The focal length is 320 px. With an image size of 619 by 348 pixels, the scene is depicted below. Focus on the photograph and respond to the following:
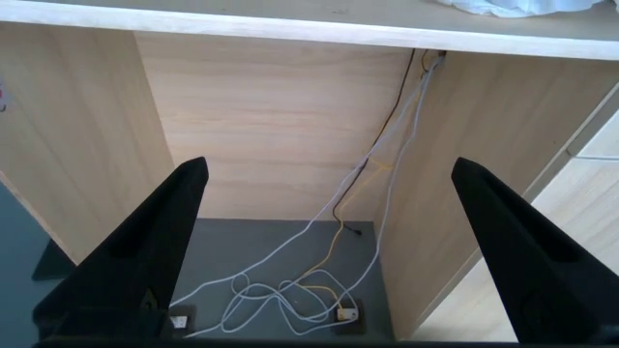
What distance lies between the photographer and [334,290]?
1173mm

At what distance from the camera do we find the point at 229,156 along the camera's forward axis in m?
1.09

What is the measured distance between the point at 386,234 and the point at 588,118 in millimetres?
809

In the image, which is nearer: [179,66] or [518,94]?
[518,94]

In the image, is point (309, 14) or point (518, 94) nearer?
point (309, 14)

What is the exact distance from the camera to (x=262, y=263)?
1222mm

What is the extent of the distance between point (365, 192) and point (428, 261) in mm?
426

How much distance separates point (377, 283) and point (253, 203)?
1.842ft

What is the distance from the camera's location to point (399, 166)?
106.4cm

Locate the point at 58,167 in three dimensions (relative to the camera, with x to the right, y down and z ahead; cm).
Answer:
(-39.6, -2.4, 50.7)

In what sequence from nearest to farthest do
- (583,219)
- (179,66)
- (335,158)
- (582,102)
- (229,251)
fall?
(582,102), (583,219), (179,66), (335,158), (229,251)

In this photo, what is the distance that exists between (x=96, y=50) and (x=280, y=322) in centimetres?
92.9

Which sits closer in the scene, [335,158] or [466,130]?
[466,130]

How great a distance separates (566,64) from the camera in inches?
18.30

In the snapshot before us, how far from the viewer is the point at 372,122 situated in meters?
1.01

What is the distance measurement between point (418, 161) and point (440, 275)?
319 millimetres

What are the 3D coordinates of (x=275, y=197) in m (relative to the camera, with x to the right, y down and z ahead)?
(-0.133, 0.060, 1.254)

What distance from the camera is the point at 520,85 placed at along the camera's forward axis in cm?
54.9

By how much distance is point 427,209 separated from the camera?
873 mm

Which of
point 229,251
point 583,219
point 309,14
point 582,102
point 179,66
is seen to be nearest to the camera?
point 309,14

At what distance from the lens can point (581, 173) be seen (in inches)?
18.65

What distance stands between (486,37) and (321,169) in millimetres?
893

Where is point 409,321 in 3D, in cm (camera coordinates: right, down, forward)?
(30.2, 41.9, 97.6)
